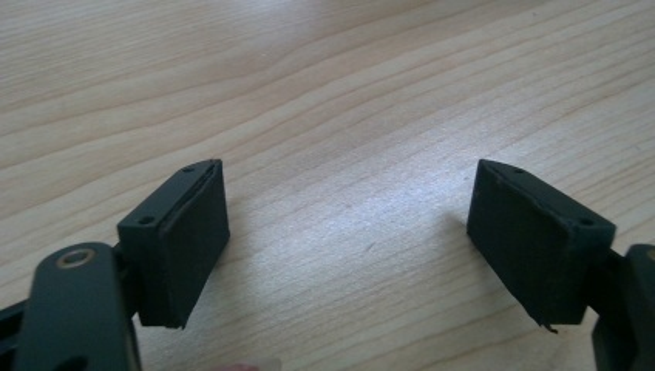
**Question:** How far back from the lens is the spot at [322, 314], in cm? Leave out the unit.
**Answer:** 9.4

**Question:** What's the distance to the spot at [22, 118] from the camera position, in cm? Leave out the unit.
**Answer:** 12.1

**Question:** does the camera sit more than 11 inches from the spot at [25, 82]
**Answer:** No.

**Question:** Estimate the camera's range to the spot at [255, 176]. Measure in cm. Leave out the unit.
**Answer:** 11.2

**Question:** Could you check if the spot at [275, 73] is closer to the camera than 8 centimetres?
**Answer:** No.

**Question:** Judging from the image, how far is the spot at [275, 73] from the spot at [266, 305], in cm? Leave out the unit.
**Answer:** 8.6

